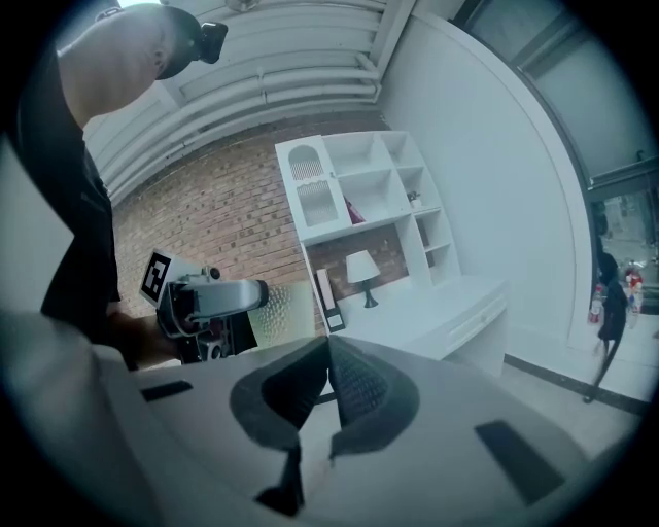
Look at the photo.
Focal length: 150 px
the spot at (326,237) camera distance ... 37 inches
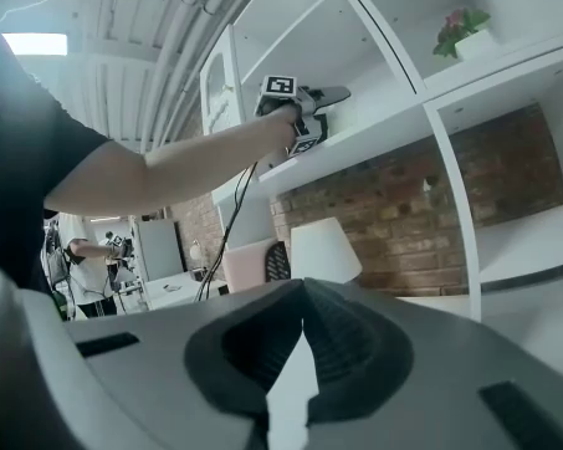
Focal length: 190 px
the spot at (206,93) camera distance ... 25 inches
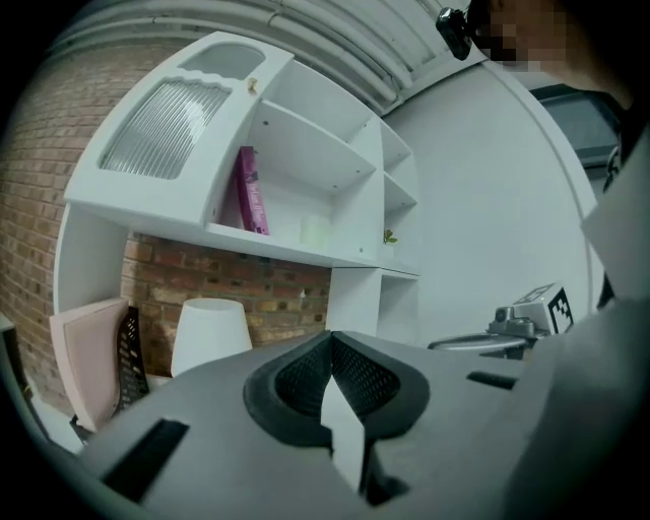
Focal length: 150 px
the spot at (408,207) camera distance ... 25 inches
